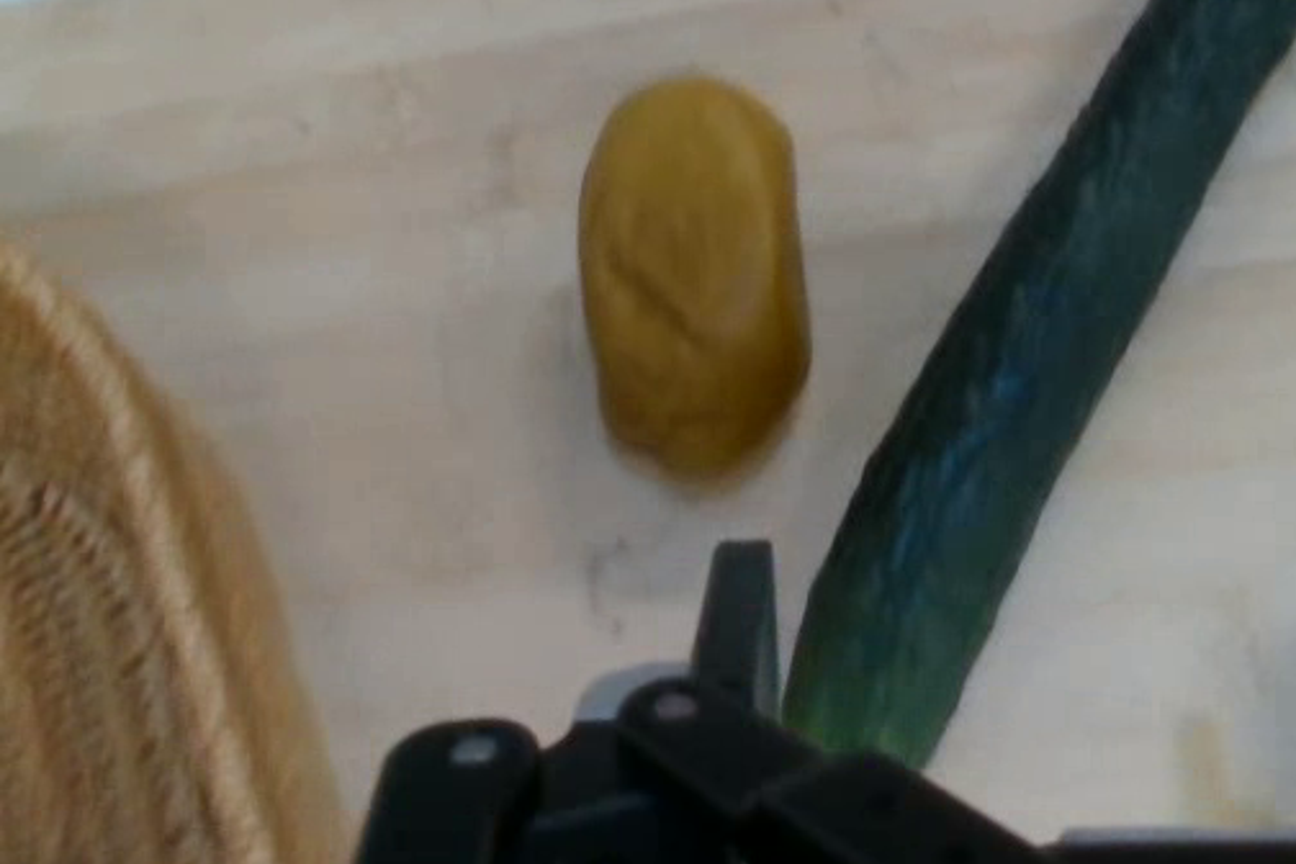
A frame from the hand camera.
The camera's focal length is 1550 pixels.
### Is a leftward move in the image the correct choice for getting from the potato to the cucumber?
no

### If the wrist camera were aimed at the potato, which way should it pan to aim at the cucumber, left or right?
right

